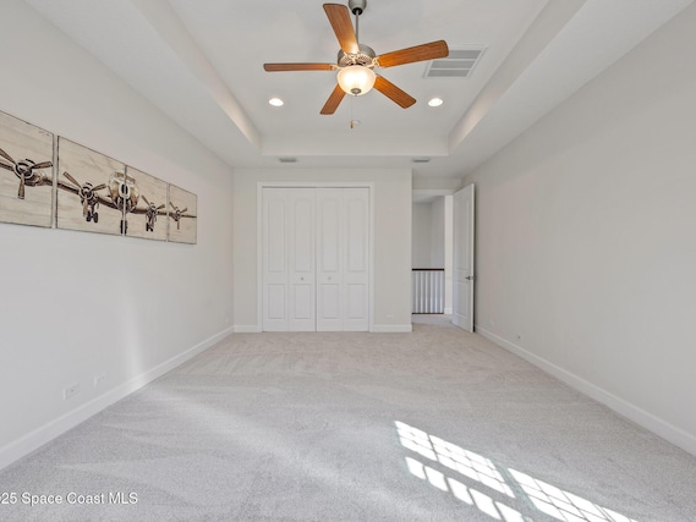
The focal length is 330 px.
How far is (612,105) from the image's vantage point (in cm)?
241

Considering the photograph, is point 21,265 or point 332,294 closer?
point 21,265

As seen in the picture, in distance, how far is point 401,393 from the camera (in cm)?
281

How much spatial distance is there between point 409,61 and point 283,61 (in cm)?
136

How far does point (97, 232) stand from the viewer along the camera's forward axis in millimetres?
2528

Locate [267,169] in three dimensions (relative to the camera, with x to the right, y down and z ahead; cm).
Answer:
(-127, -147, 534)

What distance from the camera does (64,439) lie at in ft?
6.99

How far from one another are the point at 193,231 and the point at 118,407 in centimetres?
203

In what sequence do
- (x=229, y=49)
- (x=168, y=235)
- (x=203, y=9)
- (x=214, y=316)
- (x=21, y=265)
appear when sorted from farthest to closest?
(x=214, y=316), (x=168, y=235), (x=229, y=49), (x=203, y=9), (x=21, y=265)

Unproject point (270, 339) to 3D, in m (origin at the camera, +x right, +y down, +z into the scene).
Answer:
(-1.10, 1.14, 4.84)

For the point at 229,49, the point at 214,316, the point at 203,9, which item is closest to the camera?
the point at 203,9

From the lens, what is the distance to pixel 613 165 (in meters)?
2.41

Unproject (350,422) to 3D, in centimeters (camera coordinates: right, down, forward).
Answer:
(2, 113, 230)

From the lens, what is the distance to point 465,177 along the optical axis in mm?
5593

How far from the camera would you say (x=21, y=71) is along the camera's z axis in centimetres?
197

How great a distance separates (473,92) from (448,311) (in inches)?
204

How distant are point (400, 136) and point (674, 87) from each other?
9.92 feet

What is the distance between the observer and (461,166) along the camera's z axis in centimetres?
512

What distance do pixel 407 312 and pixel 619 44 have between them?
403cm

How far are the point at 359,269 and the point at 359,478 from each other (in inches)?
150

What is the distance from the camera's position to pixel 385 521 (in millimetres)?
1410

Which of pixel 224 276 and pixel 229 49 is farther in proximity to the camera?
pixel 224 276

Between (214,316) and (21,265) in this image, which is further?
(214,316)
